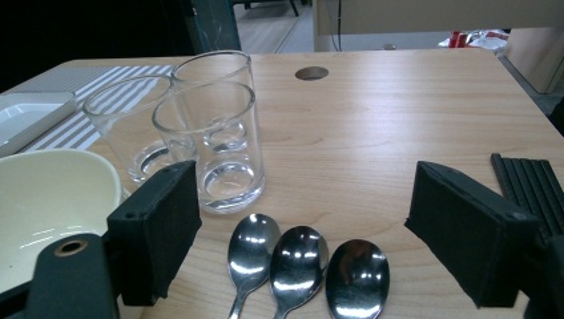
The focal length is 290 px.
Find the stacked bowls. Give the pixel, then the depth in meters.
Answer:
[53, 200], 0.181 meters

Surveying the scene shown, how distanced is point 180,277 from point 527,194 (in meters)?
0.256

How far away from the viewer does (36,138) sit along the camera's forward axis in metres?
0.370

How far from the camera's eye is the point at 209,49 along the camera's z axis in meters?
1.672

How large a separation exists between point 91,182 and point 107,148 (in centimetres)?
18.7

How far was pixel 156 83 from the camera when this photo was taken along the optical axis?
0.871ft

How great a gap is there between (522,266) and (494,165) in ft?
0.718

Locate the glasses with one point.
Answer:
[205, 133]

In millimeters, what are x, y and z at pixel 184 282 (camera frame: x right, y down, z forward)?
(-65, 82, 193)

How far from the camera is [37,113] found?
1.420 feet

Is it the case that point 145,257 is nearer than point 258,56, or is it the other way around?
point 145,257

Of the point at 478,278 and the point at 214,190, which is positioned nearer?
the point at 478,278

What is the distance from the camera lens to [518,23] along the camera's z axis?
4.298ft

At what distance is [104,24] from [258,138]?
138.7cm

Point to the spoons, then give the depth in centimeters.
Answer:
(299, 265), 17.5 centimeters

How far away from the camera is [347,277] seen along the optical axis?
163 mm

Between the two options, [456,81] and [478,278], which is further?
[456,81]

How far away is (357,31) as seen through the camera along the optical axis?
146.7 cm

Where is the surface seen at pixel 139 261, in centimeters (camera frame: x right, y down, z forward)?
(-3.2, 2.3, 6.4)

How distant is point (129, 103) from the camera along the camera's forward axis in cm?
26.9
